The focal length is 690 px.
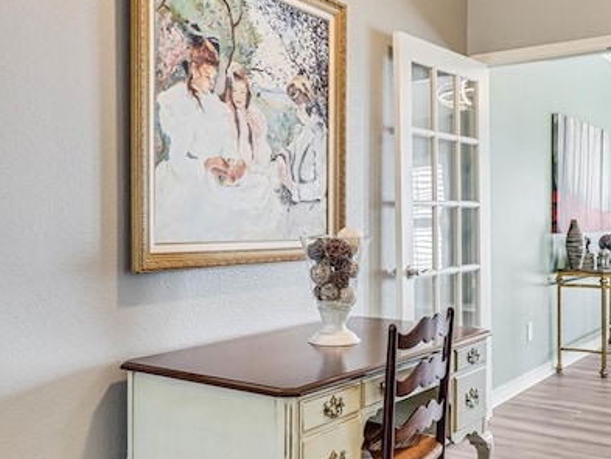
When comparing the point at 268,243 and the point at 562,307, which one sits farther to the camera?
the point at 562,307

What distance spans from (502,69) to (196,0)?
108 inches

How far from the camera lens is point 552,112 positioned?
5.02 m

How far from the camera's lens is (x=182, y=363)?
1.91 meters

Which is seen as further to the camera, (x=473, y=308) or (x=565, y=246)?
(x=565, y=246)

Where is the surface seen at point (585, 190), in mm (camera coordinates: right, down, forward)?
(2322, -323, 5515)

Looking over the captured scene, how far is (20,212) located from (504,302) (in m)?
3.27

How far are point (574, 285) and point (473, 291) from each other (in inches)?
74.7

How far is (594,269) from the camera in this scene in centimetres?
499

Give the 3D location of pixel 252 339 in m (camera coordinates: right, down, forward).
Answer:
(-0.17, 0.36, 2.28)

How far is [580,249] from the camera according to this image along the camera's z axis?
5.06 metres

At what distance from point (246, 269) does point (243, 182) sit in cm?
30

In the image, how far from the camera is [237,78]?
7.53 feet

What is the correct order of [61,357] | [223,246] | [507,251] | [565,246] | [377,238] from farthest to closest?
[565,246], [507,251], [377,238], [223,246], [61,357]

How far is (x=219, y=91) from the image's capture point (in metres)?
2.24

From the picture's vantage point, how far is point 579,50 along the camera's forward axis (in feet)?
10.9

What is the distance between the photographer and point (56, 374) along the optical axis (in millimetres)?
1864

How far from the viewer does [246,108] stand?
2.33m

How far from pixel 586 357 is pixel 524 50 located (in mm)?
3019

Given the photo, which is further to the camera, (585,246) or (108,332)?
(585,246)

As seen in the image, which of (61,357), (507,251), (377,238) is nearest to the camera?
(61,357)

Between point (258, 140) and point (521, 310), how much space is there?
284 cm

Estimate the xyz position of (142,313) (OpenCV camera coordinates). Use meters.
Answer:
(-0.48, 0.25, 2.07)
